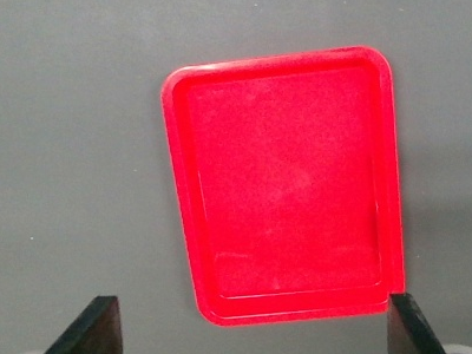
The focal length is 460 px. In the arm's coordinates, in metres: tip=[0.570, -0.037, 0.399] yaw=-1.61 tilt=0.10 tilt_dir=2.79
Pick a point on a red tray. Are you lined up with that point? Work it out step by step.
Red tray: at (282, 141)
Spot straight below the gripper: (286, 141)
Offset right in the picture ≈ -0.004 m
Offset up in the picture ≈ 0.001 m
Picture right, in the arm's axes = (cos(yaw), sin(yaw)) = (cos(-1.61), sin(-1.61)) = (-0.039, -0.999)
Picture up, in the arm's axes = (-sin(yaw), cos(yaw)) = (0.999, -0.039)
Move = offset right · picture right + offset up · picture up = -0.004 · (-0.039, -0.999) + 0.001 · (0.999, -0.039) = (0.001, 0.004) m
Goal = tip + move = (0.570, -0.037) + (0.001, 0.004) = (0.571, -0.033) m
Length of the move = √(0.001² + 0.004²) = 0.004 m
Lined up (within 0.02 m)? 0.004 < 0.02, so yes
